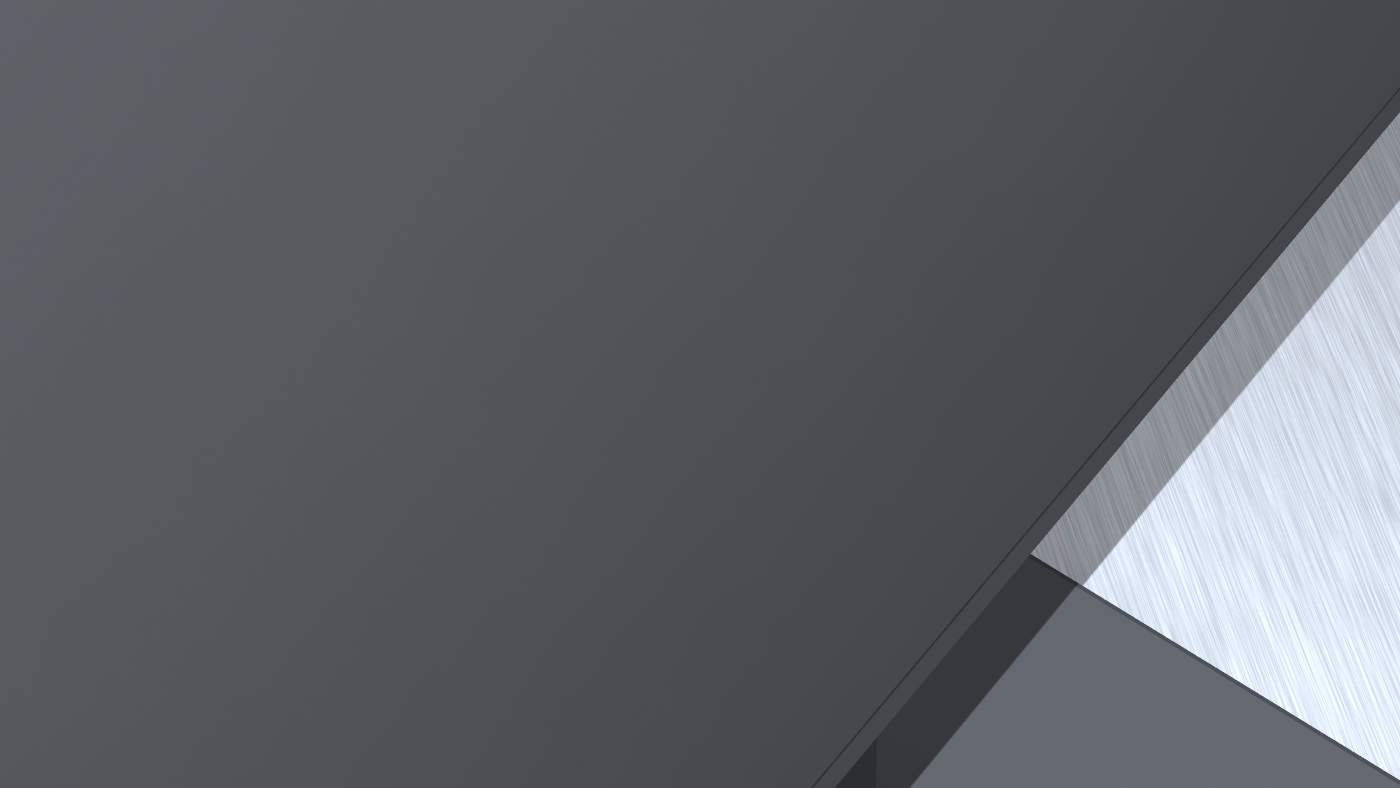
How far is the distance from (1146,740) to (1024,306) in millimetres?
180

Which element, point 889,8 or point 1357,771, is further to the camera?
point 1357,771

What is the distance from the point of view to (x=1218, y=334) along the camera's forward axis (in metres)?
0.73

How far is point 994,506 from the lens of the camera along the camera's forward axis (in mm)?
546

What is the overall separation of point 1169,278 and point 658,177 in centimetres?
19.7

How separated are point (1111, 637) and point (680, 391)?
27.8cm

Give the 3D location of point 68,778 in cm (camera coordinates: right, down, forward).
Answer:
(-6.1, 3.7, 34.0)

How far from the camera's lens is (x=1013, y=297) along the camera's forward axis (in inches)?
19.75

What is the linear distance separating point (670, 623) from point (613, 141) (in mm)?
104

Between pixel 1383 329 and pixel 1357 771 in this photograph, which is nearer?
pixel 1357 771

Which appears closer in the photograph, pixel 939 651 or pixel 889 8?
pixel 889 8

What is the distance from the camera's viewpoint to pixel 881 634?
1.744 feet

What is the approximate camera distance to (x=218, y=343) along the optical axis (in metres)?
0.32

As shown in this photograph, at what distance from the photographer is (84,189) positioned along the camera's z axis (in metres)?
0.29

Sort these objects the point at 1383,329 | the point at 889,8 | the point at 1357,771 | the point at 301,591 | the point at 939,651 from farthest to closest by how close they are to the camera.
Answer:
1. the point at 1383,329
2. the point at 1357,771
3. the point at 939,651
4. the point at 889,8
5. the point at 301,591

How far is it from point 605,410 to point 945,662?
0.28 meters

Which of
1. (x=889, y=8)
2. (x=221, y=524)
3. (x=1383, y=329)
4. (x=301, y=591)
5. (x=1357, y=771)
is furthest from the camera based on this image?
(x=1383, y=329)

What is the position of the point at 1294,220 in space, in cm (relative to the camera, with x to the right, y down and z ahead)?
(10.3, -3.0, 60.8)

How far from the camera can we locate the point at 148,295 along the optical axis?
30.6 centimetres

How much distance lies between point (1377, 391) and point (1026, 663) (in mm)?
104

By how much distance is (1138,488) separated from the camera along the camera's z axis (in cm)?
71.0

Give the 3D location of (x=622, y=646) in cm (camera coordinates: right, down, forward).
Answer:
(-1.0, 3.2, 44.4)

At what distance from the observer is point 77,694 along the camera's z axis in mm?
333
